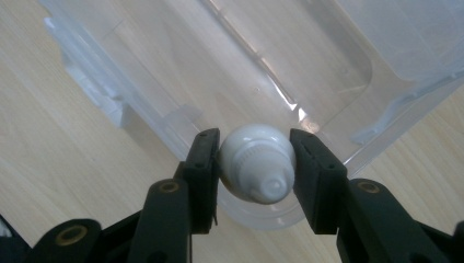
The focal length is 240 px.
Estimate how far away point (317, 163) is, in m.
0.077
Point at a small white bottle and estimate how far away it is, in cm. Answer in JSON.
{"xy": [256, 155], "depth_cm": 8.1}
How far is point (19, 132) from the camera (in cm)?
24.1
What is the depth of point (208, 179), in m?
0.075
